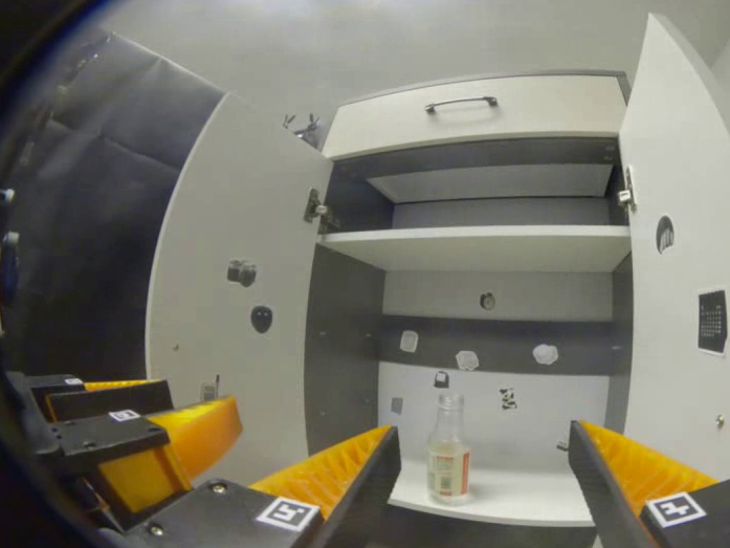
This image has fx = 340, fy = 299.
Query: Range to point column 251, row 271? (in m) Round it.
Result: about 0.40 meters
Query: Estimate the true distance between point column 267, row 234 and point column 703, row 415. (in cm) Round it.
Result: about 48 centimeters
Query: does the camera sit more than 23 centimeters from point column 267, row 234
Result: yes
